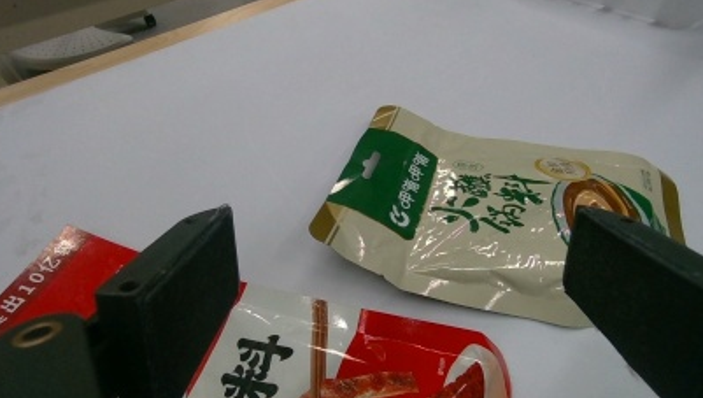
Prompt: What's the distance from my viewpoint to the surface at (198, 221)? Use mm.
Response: 88 mm.

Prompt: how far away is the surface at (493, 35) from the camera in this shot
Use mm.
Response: 348 mm.

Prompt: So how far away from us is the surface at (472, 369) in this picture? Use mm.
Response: 141 mm.

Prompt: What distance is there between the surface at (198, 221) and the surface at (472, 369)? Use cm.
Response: 11.2 cm.

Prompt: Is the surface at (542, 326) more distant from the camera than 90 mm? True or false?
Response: True.

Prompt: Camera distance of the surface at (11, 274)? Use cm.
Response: 20.4 cm.

